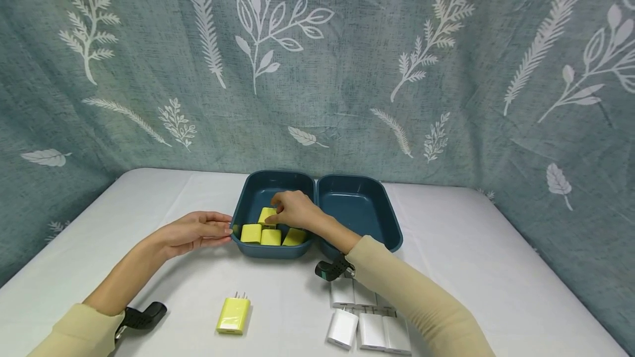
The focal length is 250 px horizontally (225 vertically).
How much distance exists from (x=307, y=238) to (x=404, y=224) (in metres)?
0.26

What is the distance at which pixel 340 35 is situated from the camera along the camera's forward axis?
1.461 ft

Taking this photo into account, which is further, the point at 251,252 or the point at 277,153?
the point at 277,153

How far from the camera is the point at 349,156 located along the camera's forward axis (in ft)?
2.05

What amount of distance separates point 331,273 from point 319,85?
0.40 m

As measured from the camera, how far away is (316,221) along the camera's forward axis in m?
0.41

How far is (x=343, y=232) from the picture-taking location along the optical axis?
391 millimetres

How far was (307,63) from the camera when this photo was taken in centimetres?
48.2

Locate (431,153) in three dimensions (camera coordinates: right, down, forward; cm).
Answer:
(30.5, -6.7, 61.9)

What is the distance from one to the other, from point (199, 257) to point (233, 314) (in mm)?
148

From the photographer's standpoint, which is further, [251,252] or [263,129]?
[263,129]

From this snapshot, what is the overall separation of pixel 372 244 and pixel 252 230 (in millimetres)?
250

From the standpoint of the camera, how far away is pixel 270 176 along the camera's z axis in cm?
60.2

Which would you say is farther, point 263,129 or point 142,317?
point 263,129

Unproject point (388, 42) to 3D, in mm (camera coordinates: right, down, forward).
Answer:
(140, -269, 437)

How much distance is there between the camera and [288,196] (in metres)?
0.46

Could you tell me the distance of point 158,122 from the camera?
0.58 metres

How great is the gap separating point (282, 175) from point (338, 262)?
29.9 cm

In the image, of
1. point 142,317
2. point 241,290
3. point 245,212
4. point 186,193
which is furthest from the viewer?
point 186,193

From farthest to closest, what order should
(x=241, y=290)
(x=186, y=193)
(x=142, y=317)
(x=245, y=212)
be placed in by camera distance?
1. (x=186, y=193)
2. (x=245, y=212)
3. (x=241, y=290)
4. (x=142, y=317)

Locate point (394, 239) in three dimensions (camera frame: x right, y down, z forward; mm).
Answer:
(165, 134, 479)

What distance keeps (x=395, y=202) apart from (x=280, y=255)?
0.36 meters

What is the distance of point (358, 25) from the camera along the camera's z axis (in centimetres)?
42.7
